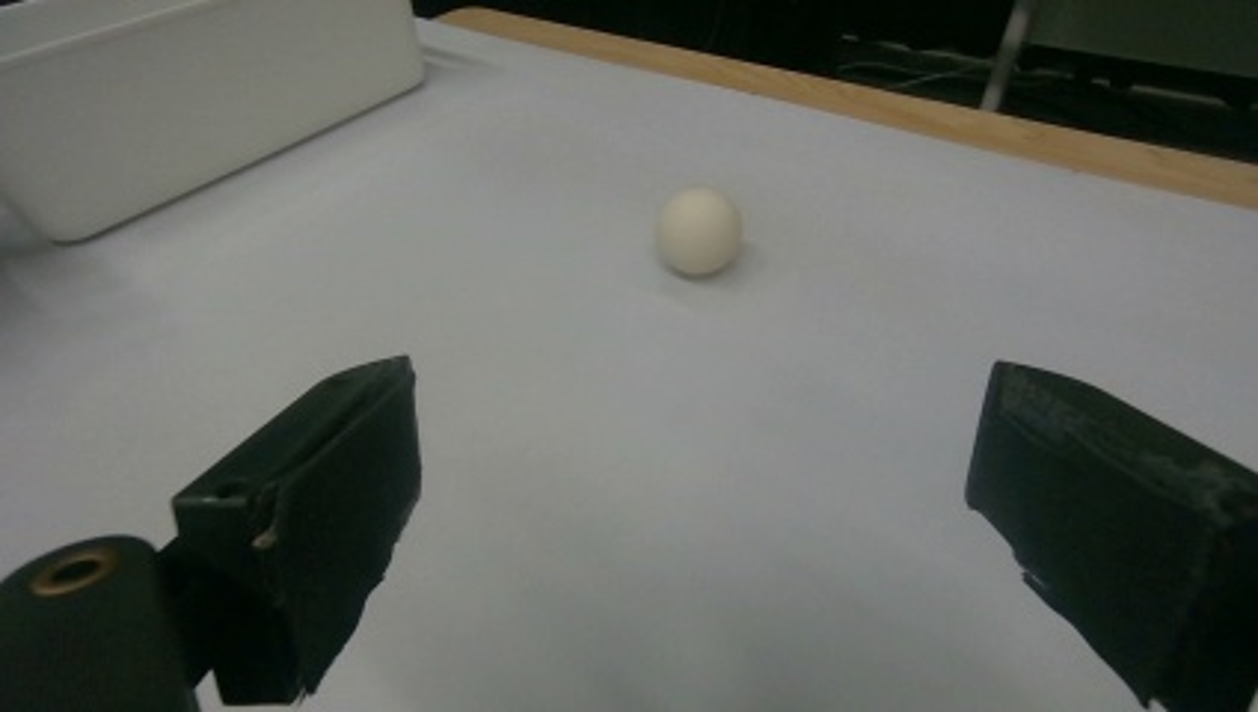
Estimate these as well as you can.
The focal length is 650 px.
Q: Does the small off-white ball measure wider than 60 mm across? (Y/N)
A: N
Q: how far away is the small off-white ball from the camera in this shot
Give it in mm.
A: 284
